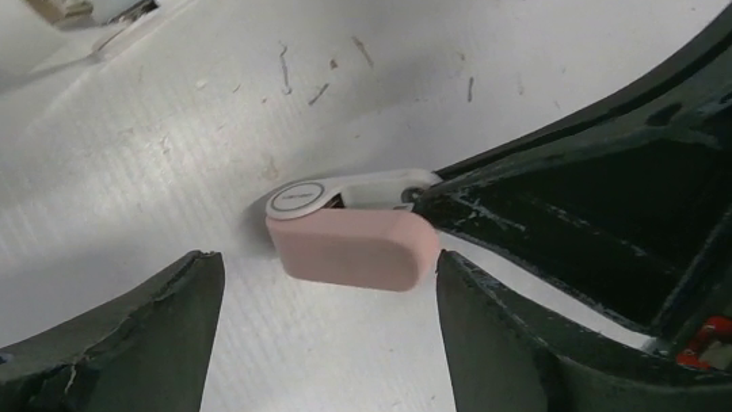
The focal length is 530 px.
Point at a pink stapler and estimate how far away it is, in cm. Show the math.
Location: (342, 231)
Endpoints: (267, 227), (434, 230)
Span in pixels = √((434 - 267)² + (230 - 227)²) = 167 px
Actual span ≈ 5.9 cm
Depth = focal length × actual span / span in pixels = 530 × 5.9 / 167 = 18.7 cm
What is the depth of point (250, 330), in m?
0.209
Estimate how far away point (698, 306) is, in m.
0.139
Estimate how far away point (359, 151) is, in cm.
23.1
